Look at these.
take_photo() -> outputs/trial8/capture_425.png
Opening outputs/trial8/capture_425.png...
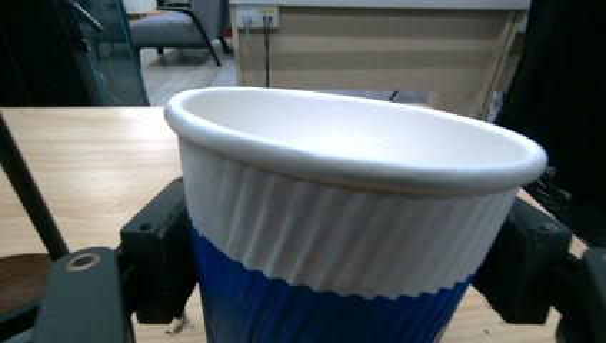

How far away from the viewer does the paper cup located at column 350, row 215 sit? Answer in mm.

Approx. 47 millimeters.

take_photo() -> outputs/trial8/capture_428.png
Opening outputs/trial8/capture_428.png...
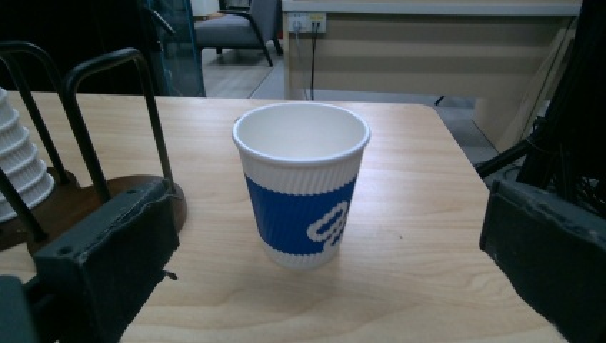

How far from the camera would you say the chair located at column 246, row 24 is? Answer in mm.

Approx. 3006 millimeters.

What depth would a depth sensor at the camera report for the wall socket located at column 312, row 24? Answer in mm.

Approx. 1376 millimeters.

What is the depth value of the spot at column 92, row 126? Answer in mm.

Approx. 406 millimeters.

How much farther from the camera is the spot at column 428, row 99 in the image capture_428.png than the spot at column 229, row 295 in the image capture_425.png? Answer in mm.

2294 millimeters.

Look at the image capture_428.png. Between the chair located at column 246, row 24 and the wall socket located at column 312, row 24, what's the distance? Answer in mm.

Approx. 1893 millimeters.

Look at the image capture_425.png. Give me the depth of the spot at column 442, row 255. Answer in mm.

Approx. 53 millimeters.

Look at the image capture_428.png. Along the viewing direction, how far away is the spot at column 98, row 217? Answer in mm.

Approx. 67 millimeters.

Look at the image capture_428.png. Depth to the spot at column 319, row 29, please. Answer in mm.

Approx. 1387 millimeters.

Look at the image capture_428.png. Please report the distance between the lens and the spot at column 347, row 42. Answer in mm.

Approx. 1413 millimeters.

